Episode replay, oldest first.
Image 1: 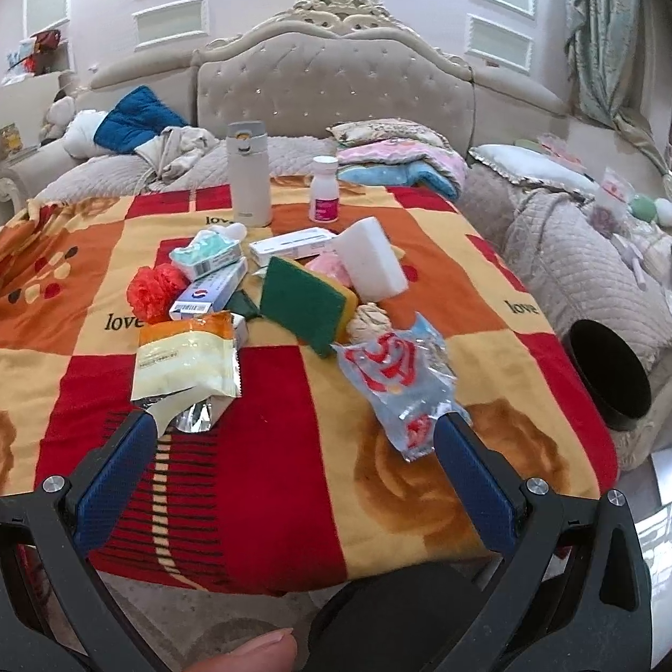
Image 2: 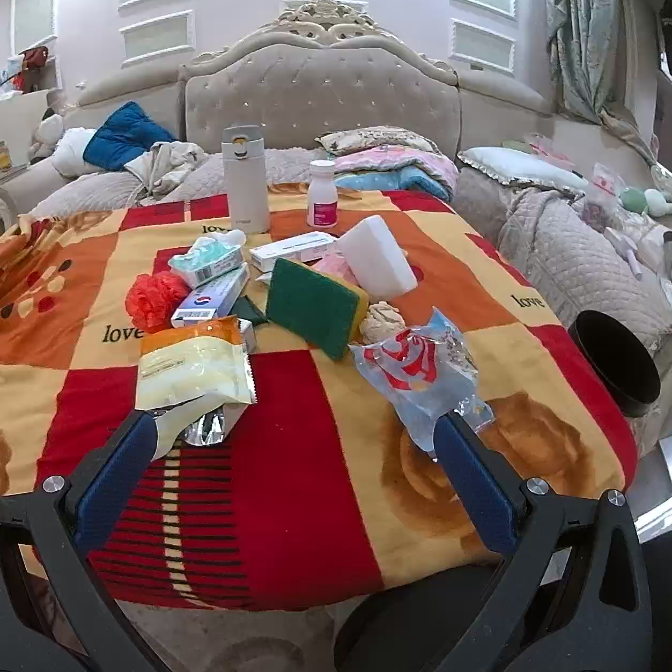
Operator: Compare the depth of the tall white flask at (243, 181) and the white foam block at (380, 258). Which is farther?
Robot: the tall white flask
